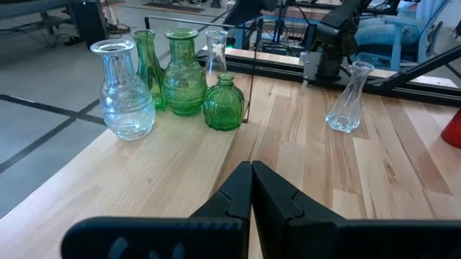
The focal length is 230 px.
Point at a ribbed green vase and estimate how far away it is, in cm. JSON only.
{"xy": [225, 100], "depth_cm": 36.1}
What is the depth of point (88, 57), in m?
2.912
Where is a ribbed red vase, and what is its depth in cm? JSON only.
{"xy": [450, 134], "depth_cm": 45.1}
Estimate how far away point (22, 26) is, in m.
3.007
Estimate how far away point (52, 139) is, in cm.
167.9
